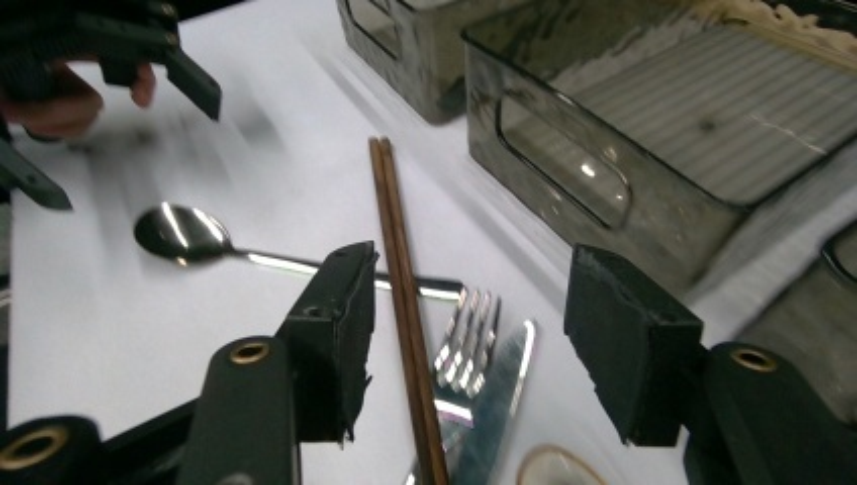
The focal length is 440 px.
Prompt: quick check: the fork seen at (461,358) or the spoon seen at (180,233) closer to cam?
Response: The fork.

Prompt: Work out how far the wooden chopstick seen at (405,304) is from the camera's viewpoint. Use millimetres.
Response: 203 millimetres.

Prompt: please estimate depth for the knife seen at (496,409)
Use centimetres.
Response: 17.2 centimetres.

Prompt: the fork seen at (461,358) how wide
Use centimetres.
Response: 2.3 centimetres.

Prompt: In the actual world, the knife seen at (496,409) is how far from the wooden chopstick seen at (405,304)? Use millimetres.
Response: 61 millimetres.

